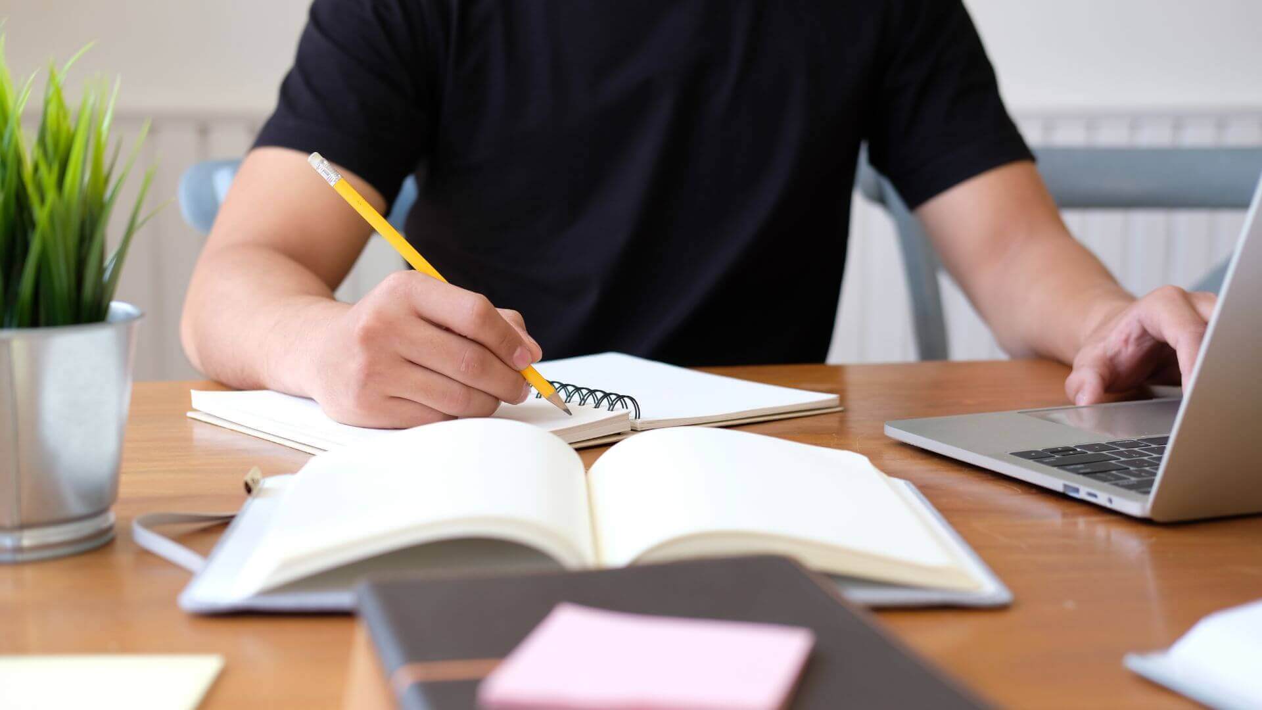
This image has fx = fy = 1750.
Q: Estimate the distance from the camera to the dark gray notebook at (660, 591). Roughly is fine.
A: About 21 inches
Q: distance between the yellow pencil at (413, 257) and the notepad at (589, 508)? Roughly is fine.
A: About 9 inches
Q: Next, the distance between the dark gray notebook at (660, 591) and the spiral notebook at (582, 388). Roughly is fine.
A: About 14 inches
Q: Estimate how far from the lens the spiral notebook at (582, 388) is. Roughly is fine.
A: About 35 inches
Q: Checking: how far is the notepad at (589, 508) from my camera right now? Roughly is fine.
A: About 26 inches
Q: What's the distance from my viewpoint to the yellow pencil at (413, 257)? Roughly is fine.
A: About 33 inches
